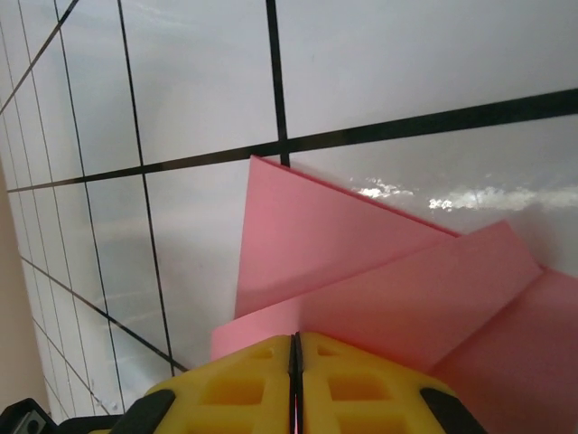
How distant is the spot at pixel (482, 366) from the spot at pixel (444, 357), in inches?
Somewhere around 0.3 in.

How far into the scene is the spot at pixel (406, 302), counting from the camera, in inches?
Around 3.1 in.

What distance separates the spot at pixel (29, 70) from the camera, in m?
It's roughly 0.310 m from the lens.

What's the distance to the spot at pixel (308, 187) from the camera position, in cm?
The spot at pixel (308, 187) sits about 9.7 cm away.

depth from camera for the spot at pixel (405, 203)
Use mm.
Roughly 78 mm.

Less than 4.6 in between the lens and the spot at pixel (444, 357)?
Yes

